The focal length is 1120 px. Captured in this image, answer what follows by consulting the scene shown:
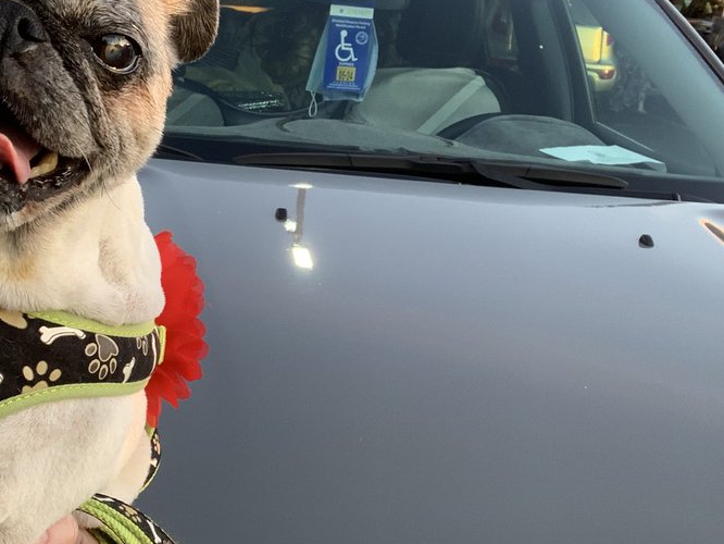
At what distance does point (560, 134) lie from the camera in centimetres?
330

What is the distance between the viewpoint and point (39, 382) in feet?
4.16

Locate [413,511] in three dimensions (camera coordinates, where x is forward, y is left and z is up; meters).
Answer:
(1.67, -0.08, -0.36)

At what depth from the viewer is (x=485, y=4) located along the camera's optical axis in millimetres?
3594

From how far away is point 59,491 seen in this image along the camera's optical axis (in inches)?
50.2

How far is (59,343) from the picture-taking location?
51.1 inches

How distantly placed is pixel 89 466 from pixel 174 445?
0.47 m

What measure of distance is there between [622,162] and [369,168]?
2.48 ft

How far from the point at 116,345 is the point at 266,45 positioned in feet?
6.81

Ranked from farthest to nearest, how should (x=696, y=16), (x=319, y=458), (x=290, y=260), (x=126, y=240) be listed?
(x=696, y=16), (x=290, y=260), (x=319, y=458), (x=126, y=240)

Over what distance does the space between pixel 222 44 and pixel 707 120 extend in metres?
1.45

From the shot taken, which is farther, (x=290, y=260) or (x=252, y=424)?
(x=290, y=260)

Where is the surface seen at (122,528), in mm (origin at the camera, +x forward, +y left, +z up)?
(1400, 304, -325)

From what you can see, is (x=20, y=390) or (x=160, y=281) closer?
(x=20, y=390)

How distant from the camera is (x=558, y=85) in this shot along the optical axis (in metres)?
3.76

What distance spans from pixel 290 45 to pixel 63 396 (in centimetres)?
218

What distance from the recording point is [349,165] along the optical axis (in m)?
2.90

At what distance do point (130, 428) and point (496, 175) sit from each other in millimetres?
1744

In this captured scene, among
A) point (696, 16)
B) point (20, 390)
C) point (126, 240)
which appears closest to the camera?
point (20, 390)

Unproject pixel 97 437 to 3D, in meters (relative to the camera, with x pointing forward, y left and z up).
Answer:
(1.31, 0.31, -0.20)

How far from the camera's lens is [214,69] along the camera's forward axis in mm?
3182

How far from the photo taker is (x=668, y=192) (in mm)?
3060

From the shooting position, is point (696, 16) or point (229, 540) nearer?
point (229, 540)
